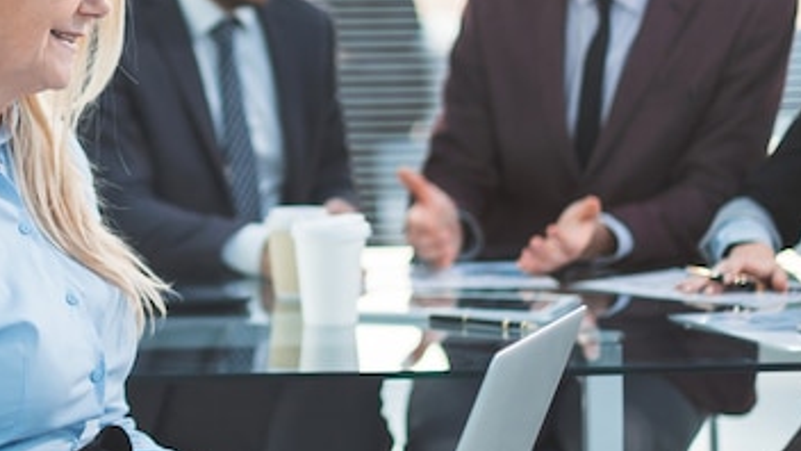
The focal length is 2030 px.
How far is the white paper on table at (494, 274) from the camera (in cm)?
298.3
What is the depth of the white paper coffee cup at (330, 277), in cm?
257.8
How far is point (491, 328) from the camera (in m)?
2.543
